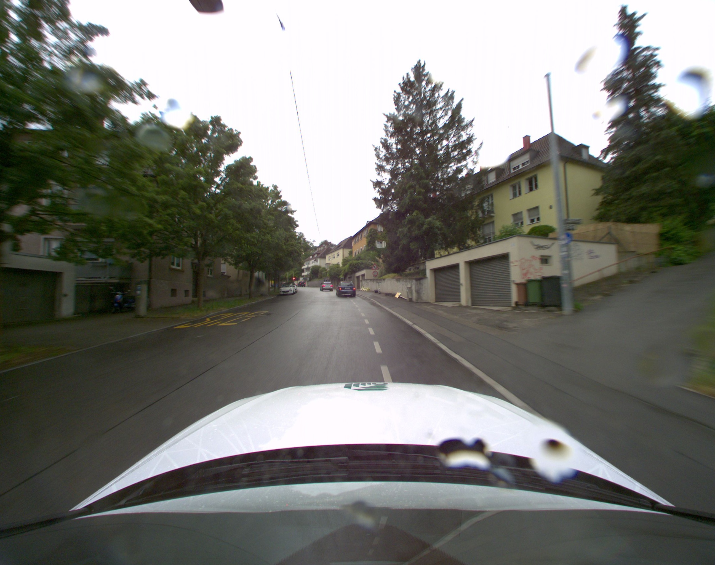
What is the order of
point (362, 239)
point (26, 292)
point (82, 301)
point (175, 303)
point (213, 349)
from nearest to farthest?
point (213, 349), point (26, 292), point (82, 301), point (175, 303), point (362, 239)

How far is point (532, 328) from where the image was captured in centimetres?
715

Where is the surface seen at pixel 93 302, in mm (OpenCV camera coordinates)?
(-13807, 1098, 13724)

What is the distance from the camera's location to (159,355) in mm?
5843

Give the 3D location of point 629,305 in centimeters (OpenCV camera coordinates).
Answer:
(768, 71, 768)

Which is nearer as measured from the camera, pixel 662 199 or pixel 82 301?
pixel 82 301

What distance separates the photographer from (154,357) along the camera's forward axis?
229 inches

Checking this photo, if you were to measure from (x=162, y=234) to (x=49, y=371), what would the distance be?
11.1 meters

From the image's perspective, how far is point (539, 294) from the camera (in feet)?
30.6

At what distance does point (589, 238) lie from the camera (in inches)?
571

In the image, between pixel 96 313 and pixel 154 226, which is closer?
pixel 154 226

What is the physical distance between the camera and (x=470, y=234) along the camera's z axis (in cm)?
2314

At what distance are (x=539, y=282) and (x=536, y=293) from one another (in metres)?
0.39

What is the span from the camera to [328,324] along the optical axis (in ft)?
31.3

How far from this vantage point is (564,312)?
815 cm

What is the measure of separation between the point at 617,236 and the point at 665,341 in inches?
462

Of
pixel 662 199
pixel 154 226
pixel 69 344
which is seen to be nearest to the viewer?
pixel 69 344

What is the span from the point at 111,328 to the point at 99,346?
3000 mm

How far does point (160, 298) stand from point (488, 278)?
1896cm

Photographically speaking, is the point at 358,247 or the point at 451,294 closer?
the point at 451,294

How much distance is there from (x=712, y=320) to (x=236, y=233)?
20790 mm

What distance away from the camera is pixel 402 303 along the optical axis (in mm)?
16582

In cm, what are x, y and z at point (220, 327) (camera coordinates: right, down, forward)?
(-514, 165, 966)
